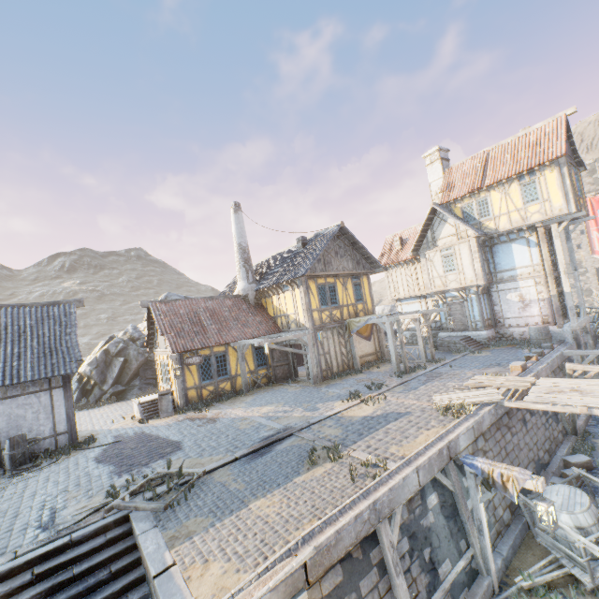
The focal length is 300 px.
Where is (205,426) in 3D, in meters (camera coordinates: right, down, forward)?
(-3.76, 5.06, 11.96)

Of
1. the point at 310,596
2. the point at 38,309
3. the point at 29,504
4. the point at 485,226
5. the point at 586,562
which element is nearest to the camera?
the point at 310,596

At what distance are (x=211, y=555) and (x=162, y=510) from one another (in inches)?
78.4

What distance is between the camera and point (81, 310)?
72.4 meters

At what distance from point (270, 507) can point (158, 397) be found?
11.2 meters

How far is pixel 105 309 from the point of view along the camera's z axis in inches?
2972

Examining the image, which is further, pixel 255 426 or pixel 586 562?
pixel 255 426

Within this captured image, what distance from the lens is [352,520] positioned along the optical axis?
5.30 m

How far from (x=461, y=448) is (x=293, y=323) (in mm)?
11108

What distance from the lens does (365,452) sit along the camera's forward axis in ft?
25.5

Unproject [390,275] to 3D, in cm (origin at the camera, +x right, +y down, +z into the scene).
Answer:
(802, -210, 2633)

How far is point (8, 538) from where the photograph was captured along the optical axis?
6.44 m

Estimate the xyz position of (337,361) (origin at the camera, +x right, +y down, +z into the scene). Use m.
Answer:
(2.20, 3.60, 17.34)

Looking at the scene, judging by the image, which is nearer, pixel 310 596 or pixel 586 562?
pixel 310 596

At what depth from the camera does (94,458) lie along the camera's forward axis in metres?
10.4

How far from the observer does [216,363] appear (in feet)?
53.2

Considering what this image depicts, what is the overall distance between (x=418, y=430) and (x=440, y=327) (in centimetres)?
1577

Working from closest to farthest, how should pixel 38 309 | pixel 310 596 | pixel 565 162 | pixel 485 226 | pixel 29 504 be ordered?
1. pixel 310 596
2. pixel 29 504
3. pixel 38 309
4. pixel 565 162
5. pixel 485 226

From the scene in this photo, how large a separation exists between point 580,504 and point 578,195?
17195 millimetres

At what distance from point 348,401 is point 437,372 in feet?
17.4

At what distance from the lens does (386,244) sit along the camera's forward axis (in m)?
28.1

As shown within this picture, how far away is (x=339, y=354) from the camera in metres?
17.6

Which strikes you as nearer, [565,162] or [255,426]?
[255,426]
